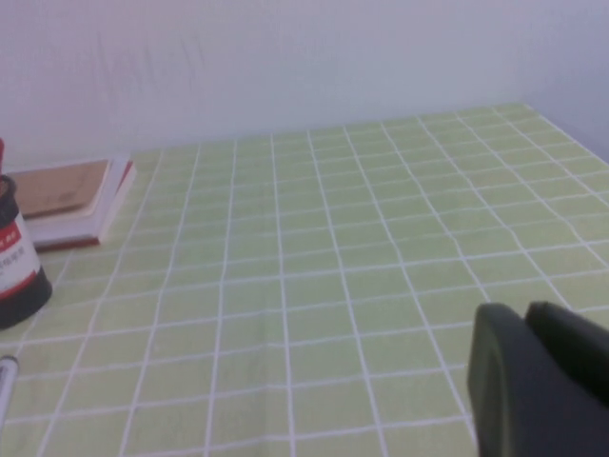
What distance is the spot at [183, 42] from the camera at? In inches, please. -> It's 27.1in away.
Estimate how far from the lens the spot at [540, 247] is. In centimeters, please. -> It's roughly 44.8cm from the lens.
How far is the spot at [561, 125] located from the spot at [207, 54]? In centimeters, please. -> ~46.5cm
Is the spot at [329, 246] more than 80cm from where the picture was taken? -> Nope.
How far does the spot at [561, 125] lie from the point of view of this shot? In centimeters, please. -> The depth is 76.1cm.
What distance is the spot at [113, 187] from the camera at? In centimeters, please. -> The spot at [113, 187] sits about 61.1cm away.
